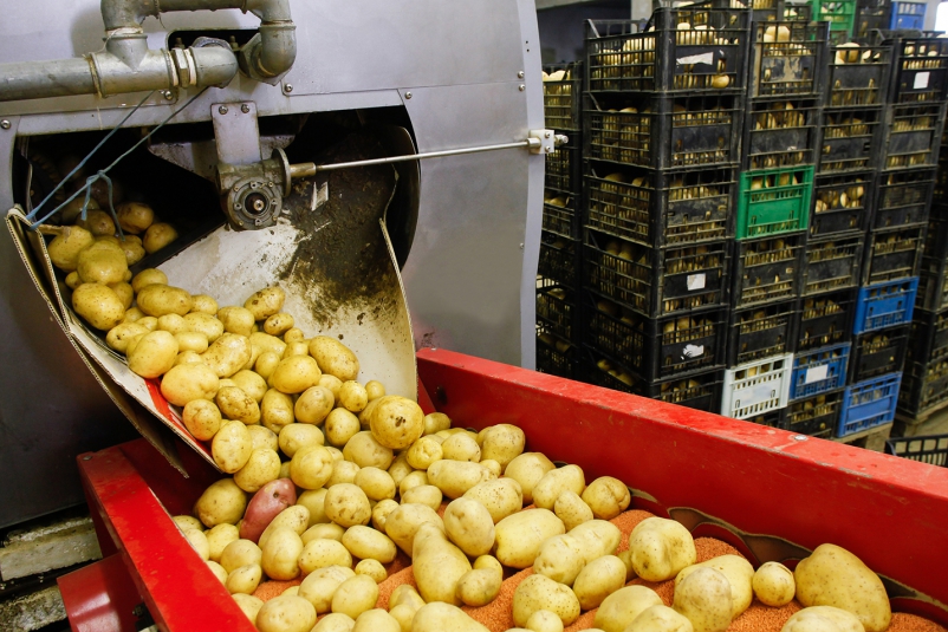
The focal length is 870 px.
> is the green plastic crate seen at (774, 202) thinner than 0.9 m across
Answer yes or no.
yes
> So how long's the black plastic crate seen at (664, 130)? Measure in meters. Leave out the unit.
0.58
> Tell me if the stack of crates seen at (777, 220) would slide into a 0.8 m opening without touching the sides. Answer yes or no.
yes
